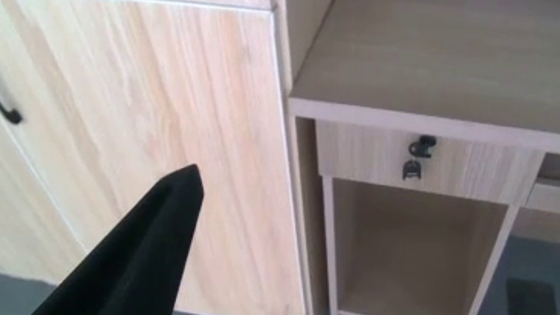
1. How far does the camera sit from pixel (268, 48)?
54.1cm.
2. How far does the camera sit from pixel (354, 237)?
95.5cm.
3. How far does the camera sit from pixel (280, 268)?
81.3cm.
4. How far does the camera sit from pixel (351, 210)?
86.9cm.
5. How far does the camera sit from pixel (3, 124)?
74.7cm.
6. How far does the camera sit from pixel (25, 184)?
83.7cm.
